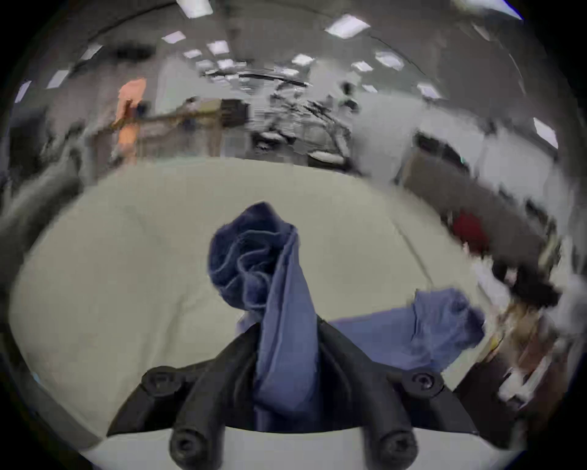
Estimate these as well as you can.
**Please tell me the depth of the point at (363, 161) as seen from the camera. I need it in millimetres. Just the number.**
2892

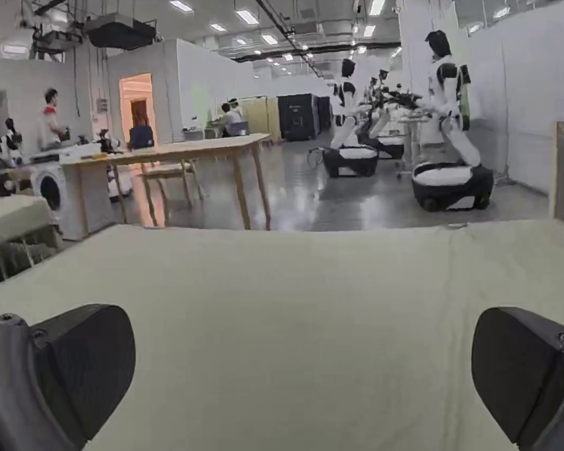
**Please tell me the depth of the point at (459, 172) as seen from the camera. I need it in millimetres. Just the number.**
2135

